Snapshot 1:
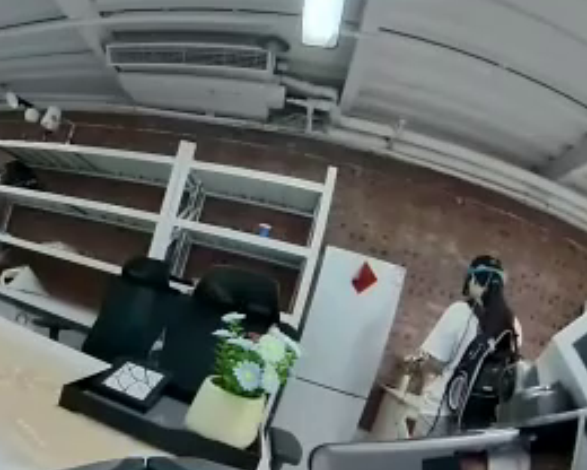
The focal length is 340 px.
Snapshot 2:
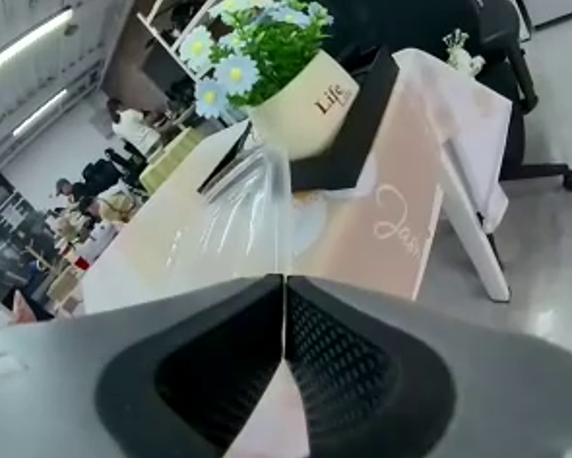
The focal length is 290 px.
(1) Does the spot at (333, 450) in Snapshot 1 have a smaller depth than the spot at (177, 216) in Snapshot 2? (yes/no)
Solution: Yes.
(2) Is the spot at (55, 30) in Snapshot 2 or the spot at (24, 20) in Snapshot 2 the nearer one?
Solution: The spot at (24, 20) in Snapshot 2.
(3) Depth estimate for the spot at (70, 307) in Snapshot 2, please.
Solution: 1.38m.
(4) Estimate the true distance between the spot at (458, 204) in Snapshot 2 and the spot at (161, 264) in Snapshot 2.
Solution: 0.53m.
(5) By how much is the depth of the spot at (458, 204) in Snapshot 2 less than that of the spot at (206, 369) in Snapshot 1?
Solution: 0.64m.
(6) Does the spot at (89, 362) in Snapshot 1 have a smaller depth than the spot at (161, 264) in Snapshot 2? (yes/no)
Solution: No.
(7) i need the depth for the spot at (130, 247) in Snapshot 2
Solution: 0.66m.
